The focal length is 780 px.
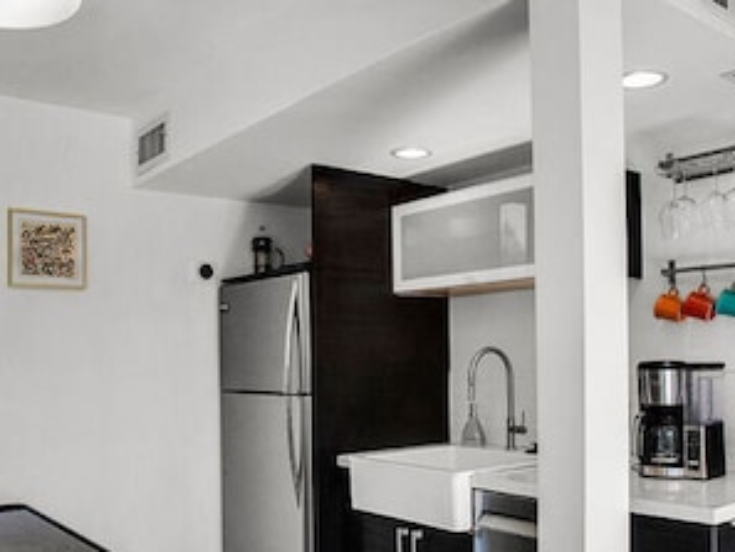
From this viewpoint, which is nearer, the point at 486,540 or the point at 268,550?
the point at 486,540

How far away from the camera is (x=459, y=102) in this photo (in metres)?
2.65

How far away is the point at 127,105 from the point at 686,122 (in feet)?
7.48

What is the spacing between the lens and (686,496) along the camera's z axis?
2145 mm

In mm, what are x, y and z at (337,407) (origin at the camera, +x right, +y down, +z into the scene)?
(-124, 555, 3241)

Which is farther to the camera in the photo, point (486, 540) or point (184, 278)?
point (184, 278)

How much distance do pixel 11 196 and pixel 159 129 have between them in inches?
26.7

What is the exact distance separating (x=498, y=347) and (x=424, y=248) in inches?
23.4

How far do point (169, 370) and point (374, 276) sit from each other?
42.4 inches

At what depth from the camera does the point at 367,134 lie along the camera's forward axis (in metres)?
2.93

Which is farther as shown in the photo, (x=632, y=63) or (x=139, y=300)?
(x=139, y=300)

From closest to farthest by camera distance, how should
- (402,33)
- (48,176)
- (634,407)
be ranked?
(402,33) < (634,407) < (48,176)

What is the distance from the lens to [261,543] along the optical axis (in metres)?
3.40

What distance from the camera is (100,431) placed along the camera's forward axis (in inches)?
136

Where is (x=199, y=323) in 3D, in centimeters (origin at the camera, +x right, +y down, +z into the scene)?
(-81, 24, 378)

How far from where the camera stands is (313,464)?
312 centimetres

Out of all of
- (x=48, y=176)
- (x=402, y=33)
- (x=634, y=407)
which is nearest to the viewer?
(x=402, y=33)

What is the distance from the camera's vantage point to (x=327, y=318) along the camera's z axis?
3.25 metres

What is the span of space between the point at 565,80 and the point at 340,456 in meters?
1.94

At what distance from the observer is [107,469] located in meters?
3.45

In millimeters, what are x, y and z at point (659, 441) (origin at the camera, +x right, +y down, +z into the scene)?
(949, 542, 2493)

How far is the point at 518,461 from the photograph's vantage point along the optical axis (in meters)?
3.15

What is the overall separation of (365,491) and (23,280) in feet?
5.54
